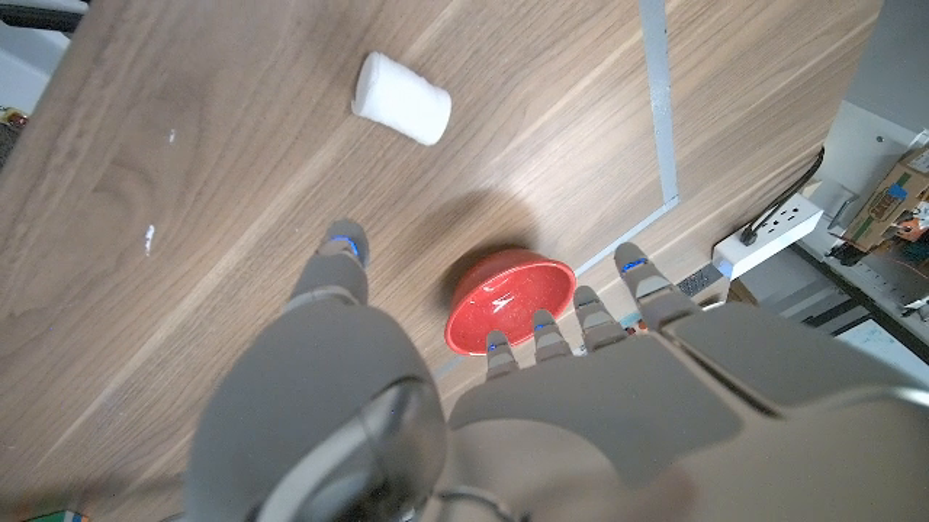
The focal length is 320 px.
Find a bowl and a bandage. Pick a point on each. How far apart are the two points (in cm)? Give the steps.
Bowl: pixel (507, 296), depth: about 43.3 cm
Bandage: pixel (402, 99), depth: about 19.1 cm
Gap across the image: about 15.3 cm
Depth gap = 43.3 - 19.1 = 24.2 cm
Straight-line distance = sqrt(gap across the image^2 + depth gap^2) = sqrt(15.3^2 + 24.2^2) = 28.6 cm
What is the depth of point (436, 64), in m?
0.212
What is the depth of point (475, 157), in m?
0.271
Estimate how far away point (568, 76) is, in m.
0.248
